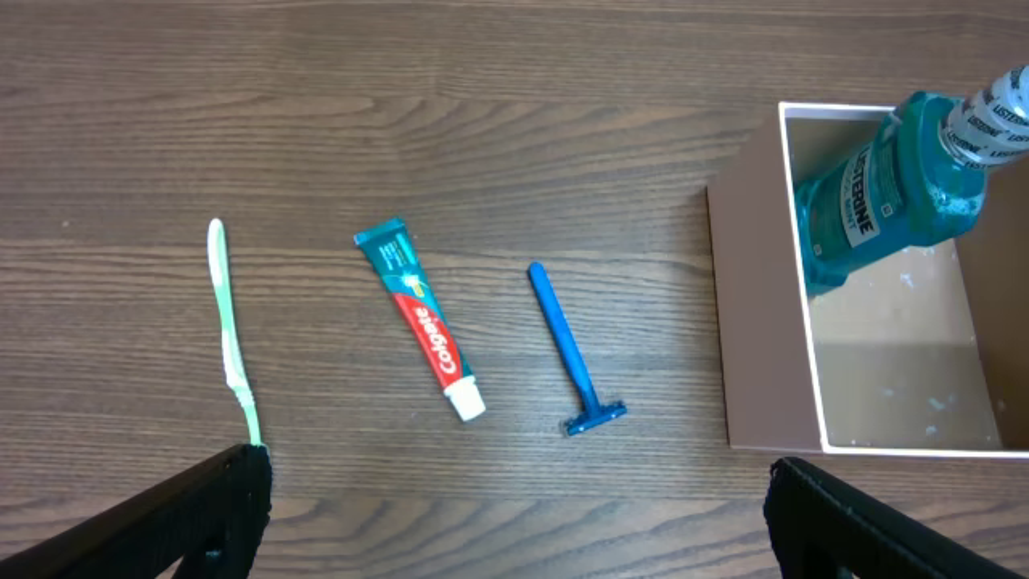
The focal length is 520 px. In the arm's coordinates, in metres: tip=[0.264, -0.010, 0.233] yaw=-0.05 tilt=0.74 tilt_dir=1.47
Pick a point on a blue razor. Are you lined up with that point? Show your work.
Blue razor: pixel (598, 412)
Spot straight below the gripper: (494, 452)
Gap right in the image ≈ 0.065 m
Gap up in the image ≈ 0.025 m
Image right, in the arm's axes = (cos(yaw), sin(yaw)) = (cos(-0.05), sin(-0.05)) = (0.999, -0.050)
Image up, in the arm's axes = (-sin(yaw), cos(yaw)) = (0.050, 0.999)
Move = gap right * image right + gap up * image up = 0.065 * (0.999, -0.050) + 0.025 * (0.050, 0.999) = (0.066, 0.022) m
New position = tip + move = (0.264, -0.010) + (0.066, 0.022) = (0.330, 0.012) m
Length of the move = sqrt(0.066^2 + 0.022^2) = 0.070 m
Lined up (within 0.02 m)? 0.070 >= 0.02, so no
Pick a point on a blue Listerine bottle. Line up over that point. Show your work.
Blue Listerine bottle: pixel (897, 200)
Spot straight below the gripper: (494, 452)
Gap right in the image ≈ 0.195 m
Gap up in the image ≈ 0.123 m
Image right, in the arm's axes = (cos(yaw), sin(yaw)) = (cos(-0.05), sin(-0.05)) = (0.999, -0.050)
Image up, in the arm's axes = (-sin(yaw), cos(yaw)) = (0.050, 0.999)
Move = gap right * image right + gap up * image up = 0.195 * (0.999, -0.050) + 0.123 * (0.050, 0.999) = (0.201, 0.113) m
New position = tip + move = (0.264, -0.010) + (0.201, 0.113) = (0.465, 0.103) m
Length of the move = sqrt(0.201^2 + 0.113^2) = 0.231 m
Lined up to begin with (within 0.02 m)? 0.231 >= 0.02, so no
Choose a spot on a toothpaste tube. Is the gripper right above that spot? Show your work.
Toothpaste tube: pixel (383, 242)
Spot straight below the gripper: (494, 452)
Gap right in the image ≈ -0.078 m
Gap up in the image ≈ 0.135 m
Image right, in the arm's axes = (cos(yaw), sin(yaw)) = (cos(-0.05), sin(-0.05)) = (0.999, -0.050)
Image up, in the arm's axes = (-sin(yaw), cos(yaw)) = (0.050, 0.999)
Move = gap right * image right + gap up * image up = -0.078 * (0.999, -0.050) + 0.135 * (0.050, 0.999) = (-0.071, 0.139) m
New position = tip + move = (0.264, -0.010) + (-0.071, 0.139) = (0.193, 0.129) m
Length of the move = sqrt((-0.071)^2 + 0.139^2) = 0.156 m
Lined up (within 0.02 m)? 0.156 >= 0.02, so no
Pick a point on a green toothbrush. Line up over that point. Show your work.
Green toothbrush: pixel (237, 383)
Spot straight below the gripper: (494, 452)
Gap right in the image ≈ -0.161 m
Gap up in the image ≈ 0.040 m
Image right, in the arm's axes = (cos(yaw), sin(yaw)) = (cos(-0.05), sin(-0.05)) = (0.999, -0.050)
Image up, in the arm's axes = (-sin(yaw), cos(yaw)) = (0.050, 0.999)
Move = gap right * image right + gap up * image up = -0.161 * (0.999, -0.050) + 0.040 * (0.050, 0.999) = (-0.159, 0.048) m
New position = tip + move = (0.264, -0.010) + (-0.159, 0.048) = (0.105, 0.038) m
Length of the move = sqrt((-0.159)^2 + 0.048^2) = 0.166 m
Lined up to begin with (within 0.02 m)? 0.166 >= 0.02, so no
